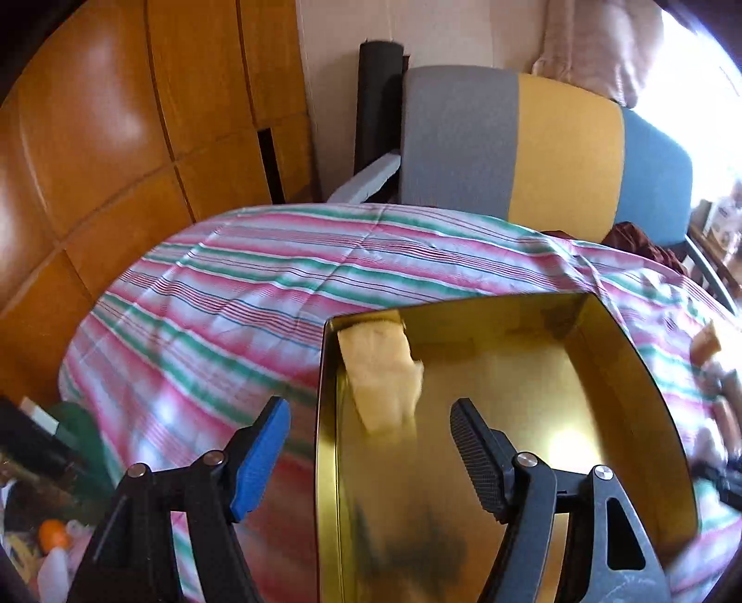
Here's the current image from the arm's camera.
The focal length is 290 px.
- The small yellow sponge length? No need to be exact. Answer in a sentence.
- The actual length of the small yellow sponge is close to 88 mm.
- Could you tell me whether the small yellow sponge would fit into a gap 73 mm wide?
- yes
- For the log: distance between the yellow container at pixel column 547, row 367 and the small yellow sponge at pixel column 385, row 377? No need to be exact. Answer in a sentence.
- As the crow flies, the yellow container at pixel column 547, row 367 to the small yellow sponge at pixel column 385, row 377 is 168 mm.
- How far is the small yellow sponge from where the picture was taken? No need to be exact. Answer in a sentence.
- The scene depth at the small yellow sponge is 191 mm.
